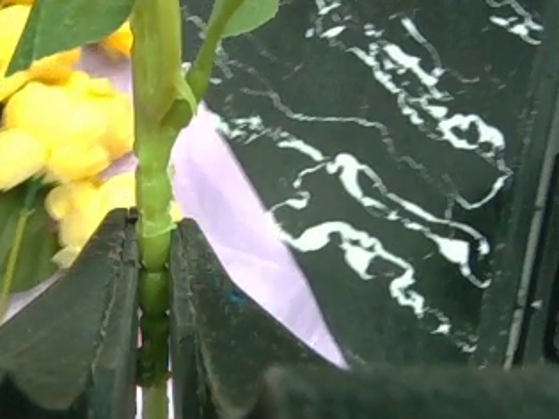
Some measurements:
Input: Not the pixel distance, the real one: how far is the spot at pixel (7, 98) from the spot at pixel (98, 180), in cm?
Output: ~5.4 centimetres
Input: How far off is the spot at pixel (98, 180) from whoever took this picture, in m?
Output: ~0.333 metres
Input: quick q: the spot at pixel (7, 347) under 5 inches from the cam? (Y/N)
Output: Y
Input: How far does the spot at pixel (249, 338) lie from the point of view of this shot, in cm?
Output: ~8.8 centimetres
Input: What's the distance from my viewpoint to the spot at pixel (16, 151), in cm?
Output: ~30.2 centimetres
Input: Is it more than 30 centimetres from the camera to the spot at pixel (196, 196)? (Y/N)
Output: Y
